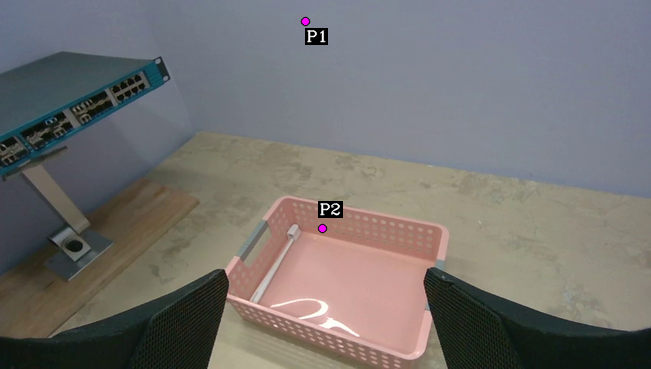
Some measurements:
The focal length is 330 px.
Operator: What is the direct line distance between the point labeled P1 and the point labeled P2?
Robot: Roughly 16.4 in in a straight line.
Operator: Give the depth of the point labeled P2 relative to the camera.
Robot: It's about 24.1 in away.
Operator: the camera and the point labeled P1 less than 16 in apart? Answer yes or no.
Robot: No.
